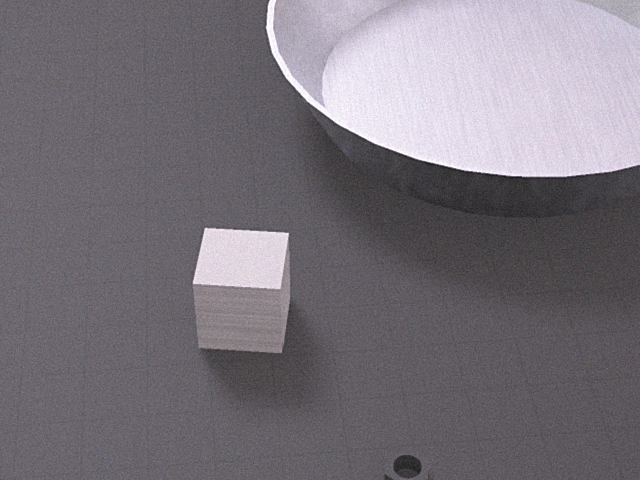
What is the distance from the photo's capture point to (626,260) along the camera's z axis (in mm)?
583

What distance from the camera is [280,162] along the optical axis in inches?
24.90

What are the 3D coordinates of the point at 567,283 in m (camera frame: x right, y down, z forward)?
(0.108, 0.019, 0.572)

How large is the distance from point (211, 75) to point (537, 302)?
0.222 m

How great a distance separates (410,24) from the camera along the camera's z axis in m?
0.712

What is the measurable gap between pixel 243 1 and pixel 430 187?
204 mm

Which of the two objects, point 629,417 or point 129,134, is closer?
point 629,417

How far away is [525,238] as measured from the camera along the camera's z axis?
1.947ft

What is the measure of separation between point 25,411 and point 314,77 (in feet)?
0.778

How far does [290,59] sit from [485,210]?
123 mm

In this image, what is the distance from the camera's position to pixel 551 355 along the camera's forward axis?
1.777 ft

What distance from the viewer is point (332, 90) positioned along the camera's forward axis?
0.668 m

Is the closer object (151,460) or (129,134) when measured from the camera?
(151,460)

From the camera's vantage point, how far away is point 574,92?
667 mm

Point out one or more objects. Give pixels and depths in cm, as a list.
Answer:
- block [242, 290]: 51.9 cm

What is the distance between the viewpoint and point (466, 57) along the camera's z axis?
689 mm

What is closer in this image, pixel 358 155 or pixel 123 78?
pixel 358 155

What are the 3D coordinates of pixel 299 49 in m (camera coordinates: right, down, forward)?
(-0.010, -0.096, 0.660)
